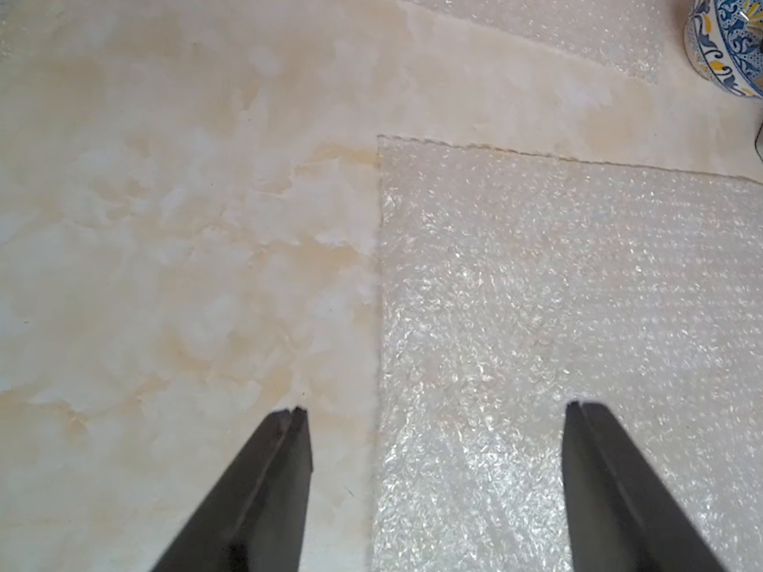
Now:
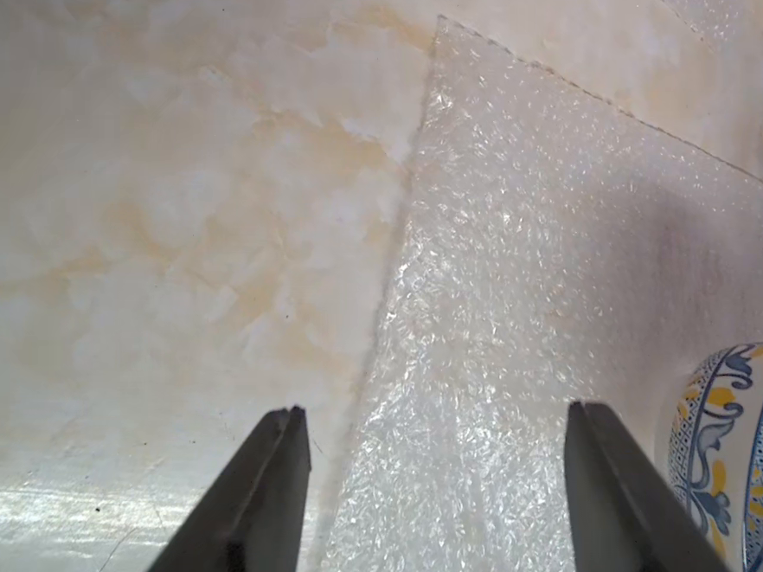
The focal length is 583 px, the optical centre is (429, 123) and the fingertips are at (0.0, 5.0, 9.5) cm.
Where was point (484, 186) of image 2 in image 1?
[441, 255]
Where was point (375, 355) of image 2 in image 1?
[382, 409]
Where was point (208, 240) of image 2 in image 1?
[232, 350]
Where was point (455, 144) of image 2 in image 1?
[410, 230]
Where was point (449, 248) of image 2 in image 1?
[422, 312]
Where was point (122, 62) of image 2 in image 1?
[149, 241]
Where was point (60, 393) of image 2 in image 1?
[148, 481]
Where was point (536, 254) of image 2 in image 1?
[506, 298]
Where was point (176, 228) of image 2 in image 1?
[207, 346]
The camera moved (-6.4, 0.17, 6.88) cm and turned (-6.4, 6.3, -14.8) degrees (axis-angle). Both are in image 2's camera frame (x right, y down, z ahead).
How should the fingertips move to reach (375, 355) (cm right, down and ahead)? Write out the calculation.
Same point in image 1: (382, 409)
Lens distortion: small
Without the rotation = (382, 409) rotated by (6.4, -6.3, 14.8) degrees = (259, 309)
Shift in x = 259 - 375 = -116 px
Pixels from centre = 259 - 429 = -170 px
Depth = (focal length * move right - pixels from centre * move ahead) / shift = (583 * (-6.4) - (-170) * 6.88) / (-116) = (-3731.2 - (-1169.6)) / (-116) = -2561.6 / (-116) = 22.1 cm
Right of the camera ~ -2.0 cm
Down from the camera ~ 8.2 cm
From the fingertips = (right, down, depth) - fingertips = (-2.0, 8.2, 22.1) - (0.0, 5.0, 9.5) = (-2.0, 3.2, 12.6) cm
Is that point where the fingertips would close? no
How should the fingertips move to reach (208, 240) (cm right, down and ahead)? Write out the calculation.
Same point in image 1: (232, 350)
Lens distortion: small
Without the rotation = (232, 350) rotated by (6.4, -6.3, 14.8) degrees = (121, 221)
Shift in x = 121 - 208 = -87 px
Pixels from centre = 121 - 429 = -308 px
Depth = (focal length * move right - pixels from centre * move ahead) / shift = (583 * (-6.4) - (-308) * 6.88) / (-87) = (-3731.2 - (-2119.04)) / (-87) = -1612.16 / (-87) = 18.5 cm
Right of the camera ~ -7.0 cm
Down from the camera ~ 3.5 cm
From the fingertips = (right, down, depth) - fingertips = (-7.0, 3.5, 18.5) - (0.0, 5.0, 9.5) = (-7.0, -1.5, 9.0) cm
Is that point where the fingertips would close? no
